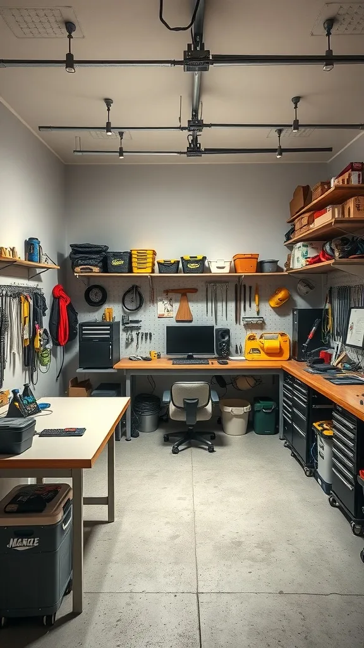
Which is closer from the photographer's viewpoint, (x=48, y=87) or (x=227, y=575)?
(x=227, y=575)

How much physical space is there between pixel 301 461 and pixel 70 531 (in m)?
2.27

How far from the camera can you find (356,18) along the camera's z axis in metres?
2.35

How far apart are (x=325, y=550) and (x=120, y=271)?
3.36 metres

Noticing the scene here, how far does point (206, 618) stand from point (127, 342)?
3.40 meters

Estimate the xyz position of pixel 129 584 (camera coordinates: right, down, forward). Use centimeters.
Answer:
(-28, 141, 208)

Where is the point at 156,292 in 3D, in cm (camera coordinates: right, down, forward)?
(-33, -41, 492)

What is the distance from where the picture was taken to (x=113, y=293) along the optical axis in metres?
4.92

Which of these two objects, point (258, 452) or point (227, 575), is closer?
point (227, 575)

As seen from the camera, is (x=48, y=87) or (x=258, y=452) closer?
(x=48, y=87)

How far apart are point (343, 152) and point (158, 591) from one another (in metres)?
4.49

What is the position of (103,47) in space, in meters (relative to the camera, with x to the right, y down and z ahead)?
(-0.53, -1.89, 2.63)

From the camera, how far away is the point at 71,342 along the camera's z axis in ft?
16.3

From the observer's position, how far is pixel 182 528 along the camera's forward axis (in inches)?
103

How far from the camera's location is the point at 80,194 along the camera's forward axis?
16.0ft

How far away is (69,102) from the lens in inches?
133

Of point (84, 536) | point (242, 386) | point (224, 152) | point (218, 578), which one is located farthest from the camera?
point (242, 386)

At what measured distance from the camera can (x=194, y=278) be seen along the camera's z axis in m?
4.90

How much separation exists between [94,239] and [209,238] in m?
1.47

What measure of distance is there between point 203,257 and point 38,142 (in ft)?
7.05

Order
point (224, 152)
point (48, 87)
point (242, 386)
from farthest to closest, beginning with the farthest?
point (242, 386) → point (224, 152) → point (48, 87)

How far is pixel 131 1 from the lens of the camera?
2209mm

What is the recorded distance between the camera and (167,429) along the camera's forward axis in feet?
15.2
